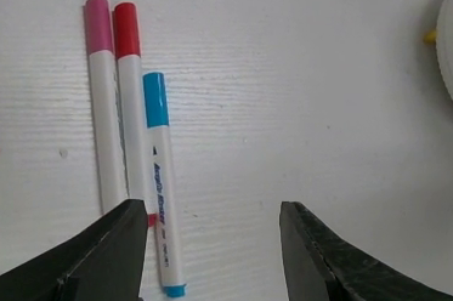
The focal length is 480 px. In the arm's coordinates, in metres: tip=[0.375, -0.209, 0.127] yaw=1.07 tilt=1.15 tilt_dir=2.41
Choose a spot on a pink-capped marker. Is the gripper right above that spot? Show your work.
Pink-capped marker: pixel (101, 61)
Where the gripper would land: (121, 229)
Offset right in the image ≈ -0.018 m
Offset up in the image ≈ 0.086 m
Image right, in the arm's axes = (cos(yaw), sin(yaw)) = (cos(1.07), sin(1.07)) = (0.480, 0.877)
Image up, in the arm's axes = (-sin(yaw), cos(yaw)) = (-0.877, 0.480)
Move = offset right * image right + offset up * image up = -0.018 * (0.480, 0.877) + 0.086 * (-0.877, 0.480) = (-0.084, 0.025) m
Target = tip + move = (0.375, -0.209) + (-0.084, 0.025) = (0.291, -0.184) m
Distance to move = sqrt((-0.084)^2 + 0.025^2) = 0.088 m
Lined up (within 0.02 m)? 0.088 >= 0.02, so no
